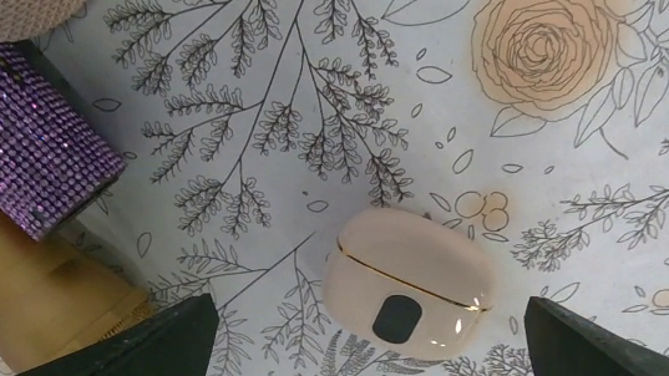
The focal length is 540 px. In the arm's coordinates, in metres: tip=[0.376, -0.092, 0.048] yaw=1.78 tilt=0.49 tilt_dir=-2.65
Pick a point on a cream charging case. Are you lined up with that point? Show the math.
Cream charging case: at (410, 283)
Going straight down, the gripper lands at: (374, 285)
Gap right in the image: about 0.011 m
Gap up in the image: about 0.002 m
Image right, in the arm's axes = (cos(yaw), sin(yaw)) = (cos(1.78), sin(1.78)) = (-0.208, 0.978)
Image up, in the arm's axes = (-sin(yaw), cos(yaw)) = (-0.978, -0.208)
Move = gap right * image right + gap up * image up = 0.011 * (-0.208, 0.978) + 0.002 * (-0.978, -0.208) = (-0.004, 0.010) m
Goal = tip + move = (0.376, -0.092) + (-0.004, 0.010) = (0.372, -0.082) m
Length of the move = sqrt((-0.004)^2 + 0.010^2) = 0.011 m
Lined up (within 0.02 m)? 0.011 < 0.02, so yes
